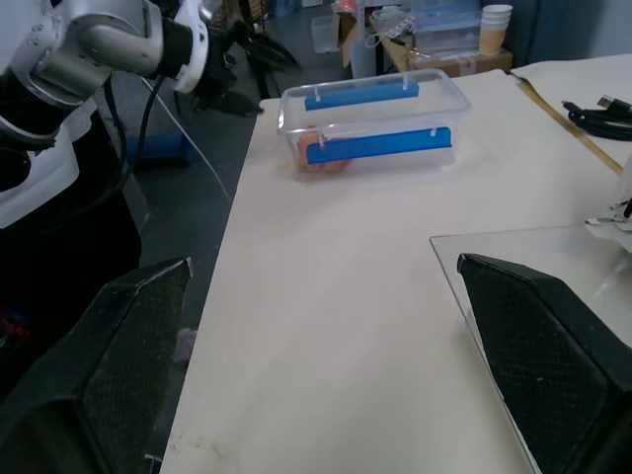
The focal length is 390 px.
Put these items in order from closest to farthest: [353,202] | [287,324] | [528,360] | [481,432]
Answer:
[528,360]
[481,432]
[287,324]
[353,202]

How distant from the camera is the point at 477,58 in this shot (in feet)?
3.537

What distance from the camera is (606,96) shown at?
44.7 cm

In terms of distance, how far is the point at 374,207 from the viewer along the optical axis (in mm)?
384

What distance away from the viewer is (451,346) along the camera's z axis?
0.832 ft

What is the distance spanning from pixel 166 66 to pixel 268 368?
0.269m

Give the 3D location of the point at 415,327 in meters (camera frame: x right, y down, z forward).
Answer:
(0.074, 0.065, 0.269)

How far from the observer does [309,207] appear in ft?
1.308

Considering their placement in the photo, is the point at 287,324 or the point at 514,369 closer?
the point at 514,369

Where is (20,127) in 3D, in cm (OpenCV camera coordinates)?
(-25.1, -9.2, 33.5)

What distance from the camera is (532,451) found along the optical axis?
7.0 centimetres

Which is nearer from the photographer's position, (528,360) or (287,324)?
(528,360)

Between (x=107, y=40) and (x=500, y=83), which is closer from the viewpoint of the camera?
(x=107, y=40)

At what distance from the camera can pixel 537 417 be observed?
0.069m

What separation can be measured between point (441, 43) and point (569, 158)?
886mm

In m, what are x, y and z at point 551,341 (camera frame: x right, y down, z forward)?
(0.042, 0.018, 0.066)

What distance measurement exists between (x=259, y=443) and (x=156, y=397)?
17.5 centimetres

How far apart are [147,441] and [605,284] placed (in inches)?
12.24

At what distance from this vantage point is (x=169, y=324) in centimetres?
8.5

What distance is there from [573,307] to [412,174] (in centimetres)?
36.7

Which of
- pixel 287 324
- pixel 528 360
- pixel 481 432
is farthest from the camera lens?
pixel 287 324

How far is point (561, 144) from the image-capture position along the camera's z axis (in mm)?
427

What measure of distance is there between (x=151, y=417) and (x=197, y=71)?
1.132 feet
